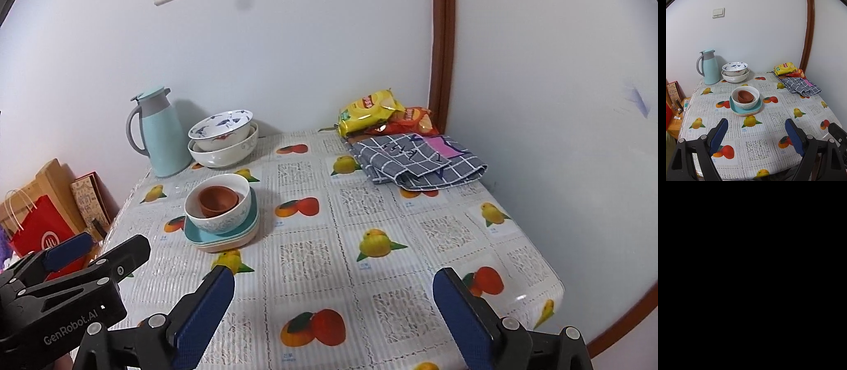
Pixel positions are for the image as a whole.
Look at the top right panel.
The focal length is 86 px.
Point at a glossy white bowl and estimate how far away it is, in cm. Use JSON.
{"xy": [745, 106], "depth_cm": 33.7}
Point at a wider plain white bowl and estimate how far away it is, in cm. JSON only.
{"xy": [735, 78], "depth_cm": 50.8}
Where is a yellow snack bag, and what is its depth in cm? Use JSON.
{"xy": [784, 68], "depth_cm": 64.0}
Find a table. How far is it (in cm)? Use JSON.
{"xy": [758, 146], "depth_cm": 27.2}
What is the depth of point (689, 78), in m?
0.58
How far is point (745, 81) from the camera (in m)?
0.60
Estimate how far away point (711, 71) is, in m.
0.50
